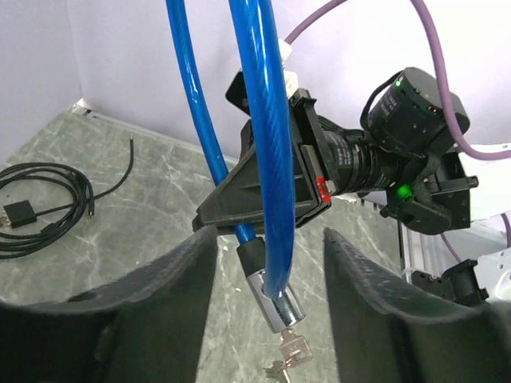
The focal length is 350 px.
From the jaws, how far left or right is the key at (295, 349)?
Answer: right by 14 millimeters
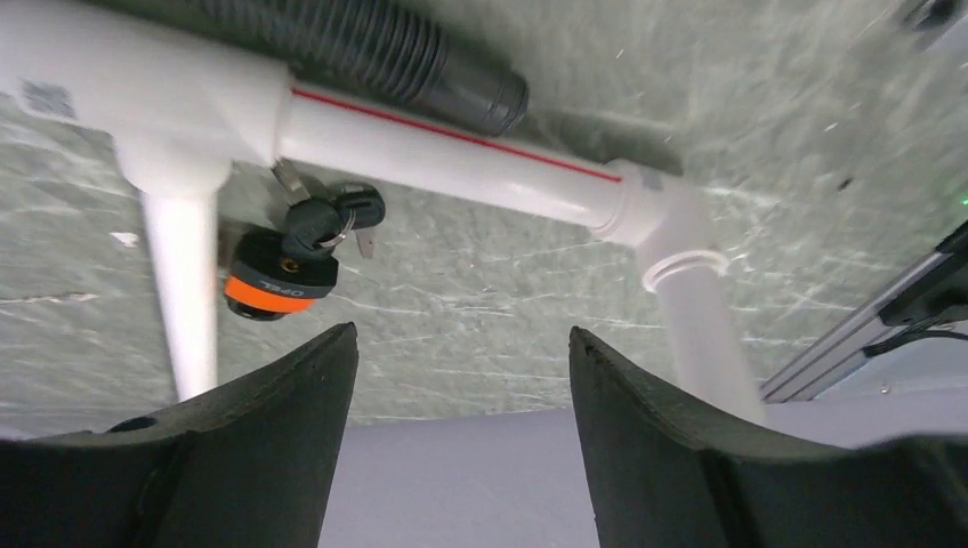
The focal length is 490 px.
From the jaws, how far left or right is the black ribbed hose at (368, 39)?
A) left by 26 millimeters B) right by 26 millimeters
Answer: A
